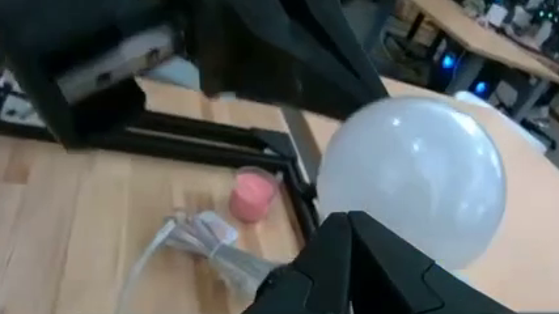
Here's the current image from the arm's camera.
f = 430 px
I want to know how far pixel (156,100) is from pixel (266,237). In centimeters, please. 29.0 centimeters
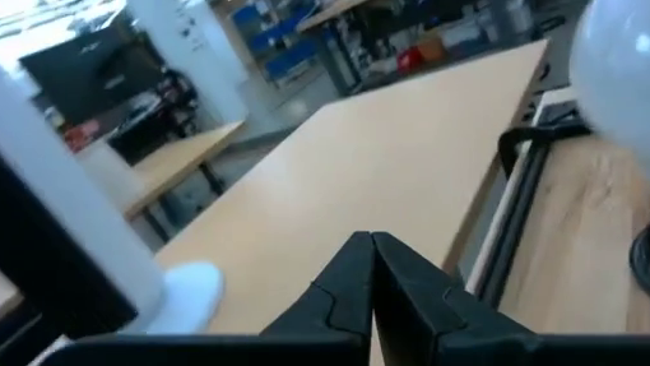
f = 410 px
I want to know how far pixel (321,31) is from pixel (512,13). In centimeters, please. 120.8 centimeters
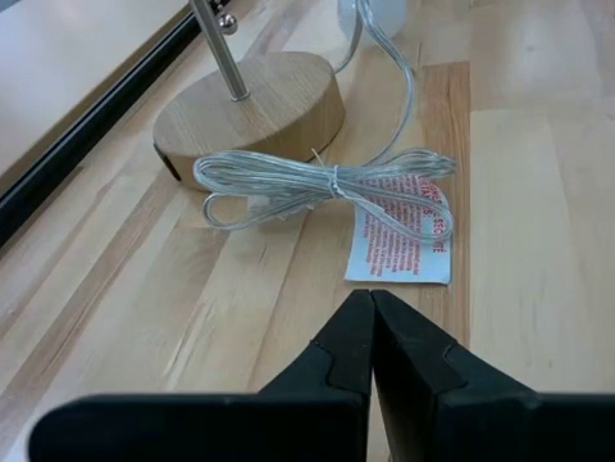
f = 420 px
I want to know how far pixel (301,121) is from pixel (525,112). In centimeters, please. 14.0 centimeters
